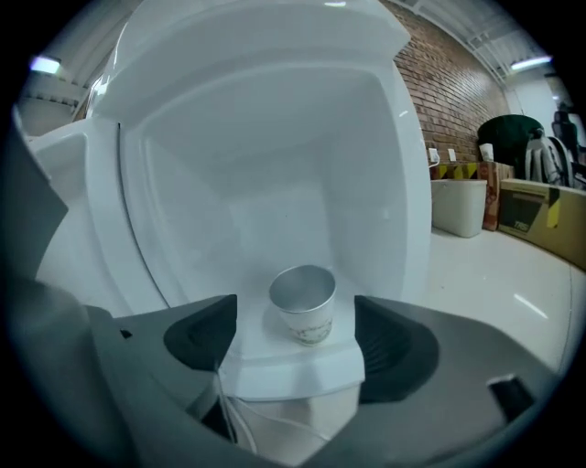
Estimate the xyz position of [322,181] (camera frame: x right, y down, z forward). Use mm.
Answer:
(50, -91, 235)

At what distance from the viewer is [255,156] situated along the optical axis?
0.22 m

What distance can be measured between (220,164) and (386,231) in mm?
272

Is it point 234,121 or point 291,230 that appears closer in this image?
point 234,121

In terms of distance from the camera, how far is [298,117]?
0.17 meters

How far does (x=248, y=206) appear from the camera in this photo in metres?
0.24

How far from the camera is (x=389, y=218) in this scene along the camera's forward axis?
12.1cm

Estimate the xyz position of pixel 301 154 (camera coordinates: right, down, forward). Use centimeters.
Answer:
(1.2, -13.3, 21.9)

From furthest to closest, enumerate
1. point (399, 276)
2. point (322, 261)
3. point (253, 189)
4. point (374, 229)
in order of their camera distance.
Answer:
point (322, 261) → point (253, 189) → point (374, 229) → point (399, 276)

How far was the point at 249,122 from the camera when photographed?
16.7 centimetres

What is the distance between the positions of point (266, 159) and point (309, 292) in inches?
8.54

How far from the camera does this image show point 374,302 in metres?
0.06

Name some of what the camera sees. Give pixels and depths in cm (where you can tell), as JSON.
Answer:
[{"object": "white ledge", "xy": [291, 366]}, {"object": "paper cup", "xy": [305, 302], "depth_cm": 14.5}]

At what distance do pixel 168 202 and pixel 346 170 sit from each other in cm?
25.1

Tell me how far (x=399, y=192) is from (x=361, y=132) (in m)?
0.08

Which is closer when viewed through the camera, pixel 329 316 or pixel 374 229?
pixel 329 316

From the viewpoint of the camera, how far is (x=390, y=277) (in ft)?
0.43

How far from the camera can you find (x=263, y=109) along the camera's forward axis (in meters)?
0.15
